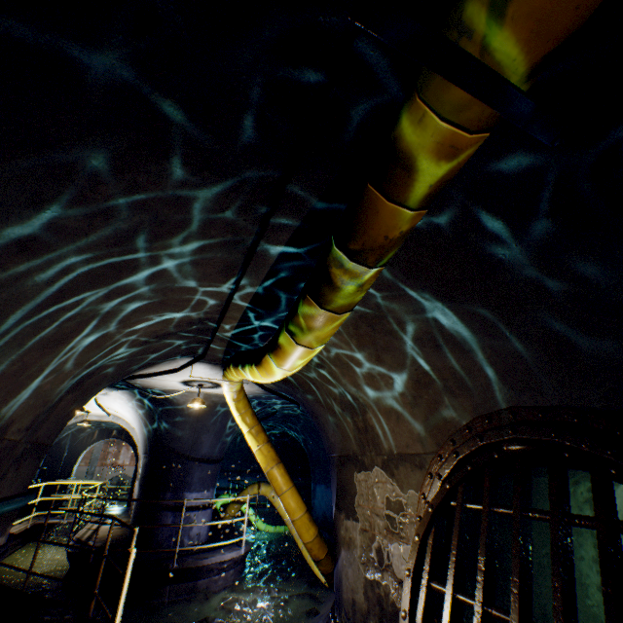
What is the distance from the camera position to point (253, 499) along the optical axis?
16.9m

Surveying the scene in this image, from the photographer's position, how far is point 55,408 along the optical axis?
3.66m

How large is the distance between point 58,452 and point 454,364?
2248cm

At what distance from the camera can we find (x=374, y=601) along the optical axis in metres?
4.30

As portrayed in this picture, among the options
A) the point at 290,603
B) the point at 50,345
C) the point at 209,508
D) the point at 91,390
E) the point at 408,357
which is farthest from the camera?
the point at 209,508

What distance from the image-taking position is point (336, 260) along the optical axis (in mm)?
2064

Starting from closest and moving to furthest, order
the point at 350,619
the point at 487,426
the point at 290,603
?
1. the point at 487,426
2. the point at 350,619
3. the point at 290,603

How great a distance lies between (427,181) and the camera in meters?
1.56

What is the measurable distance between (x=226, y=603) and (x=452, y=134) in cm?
930

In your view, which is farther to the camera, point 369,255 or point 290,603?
point 290,603

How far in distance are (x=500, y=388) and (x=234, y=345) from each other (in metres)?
3.61

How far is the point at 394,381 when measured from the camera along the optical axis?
3.99 metres

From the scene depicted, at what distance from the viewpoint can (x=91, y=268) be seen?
7.25 ft

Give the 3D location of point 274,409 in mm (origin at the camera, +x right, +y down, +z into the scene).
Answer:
(-1348, 3518, 11203)

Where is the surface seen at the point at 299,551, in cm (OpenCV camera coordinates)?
(-45, 885, 1149)

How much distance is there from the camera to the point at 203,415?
9.12 meters

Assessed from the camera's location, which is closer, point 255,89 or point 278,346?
point 255,89

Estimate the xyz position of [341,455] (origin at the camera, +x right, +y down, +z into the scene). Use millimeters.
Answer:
(531, 2569, 5574)

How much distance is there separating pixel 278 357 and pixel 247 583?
28.8ft

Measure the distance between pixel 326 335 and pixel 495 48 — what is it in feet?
6.27

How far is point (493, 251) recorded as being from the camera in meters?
2.36

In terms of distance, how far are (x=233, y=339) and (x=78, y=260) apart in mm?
2756

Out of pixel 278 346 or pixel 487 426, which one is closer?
pixel 278 346
